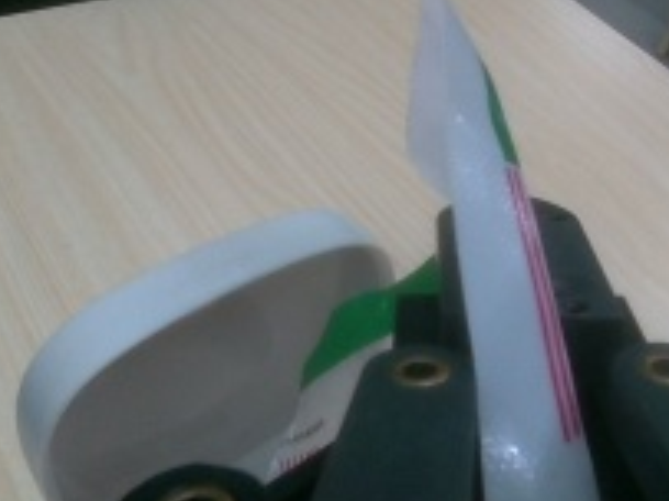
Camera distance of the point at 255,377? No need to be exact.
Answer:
14 cm
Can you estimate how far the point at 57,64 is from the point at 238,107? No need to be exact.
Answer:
11 cm
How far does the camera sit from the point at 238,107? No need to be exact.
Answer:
43 cm
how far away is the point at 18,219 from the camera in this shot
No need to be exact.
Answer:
36 cm
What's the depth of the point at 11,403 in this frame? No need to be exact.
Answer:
30 cm
